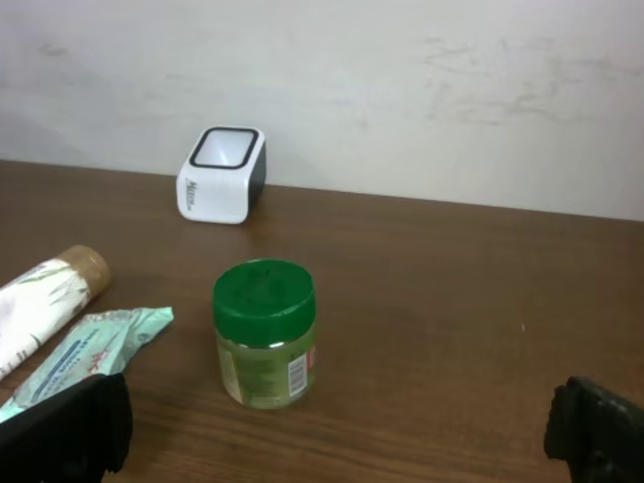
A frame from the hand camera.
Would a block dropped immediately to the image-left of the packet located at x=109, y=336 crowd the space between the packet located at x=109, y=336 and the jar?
no
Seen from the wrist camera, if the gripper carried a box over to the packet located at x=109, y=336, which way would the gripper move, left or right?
left
